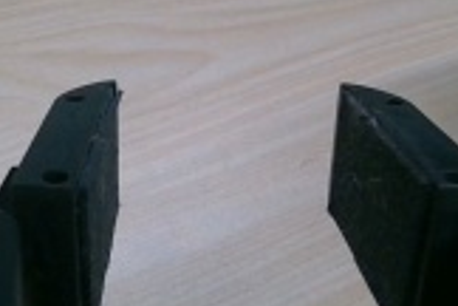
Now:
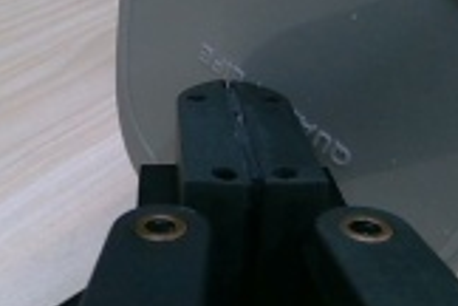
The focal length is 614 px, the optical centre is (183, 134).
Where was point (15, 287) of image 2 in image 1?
hidden
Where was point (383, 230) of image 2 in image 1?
on the gripper
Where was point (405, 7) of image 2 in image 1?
out of view
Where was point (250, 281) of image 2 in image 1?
on the gripper
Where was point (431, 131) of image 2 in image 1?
out of view
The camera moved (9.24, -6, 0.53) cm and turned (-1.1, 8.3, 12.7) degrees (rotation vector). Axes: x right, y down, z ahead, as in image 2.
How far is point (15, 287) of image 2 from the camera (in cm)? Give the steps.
Match in image 1: hidden, so can't triangulate
Depth by eye: about 22.2 cm
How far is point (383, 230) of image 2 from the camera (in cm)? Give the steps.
Match in image 1: it moves with the camera, so can't triangulate
Depth by eye: about 7.8 cm
